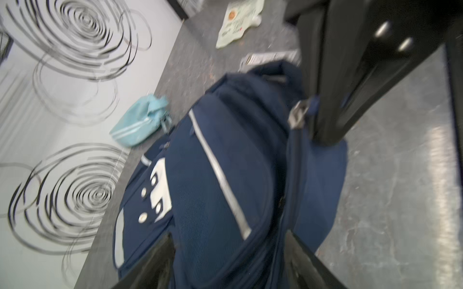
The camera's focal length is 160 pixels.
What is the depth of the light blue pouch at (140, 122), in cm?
47.1
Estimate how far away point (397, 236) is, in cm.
17.3
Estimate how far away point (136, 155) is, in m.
0.527
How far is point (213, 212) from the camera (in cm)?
18.6
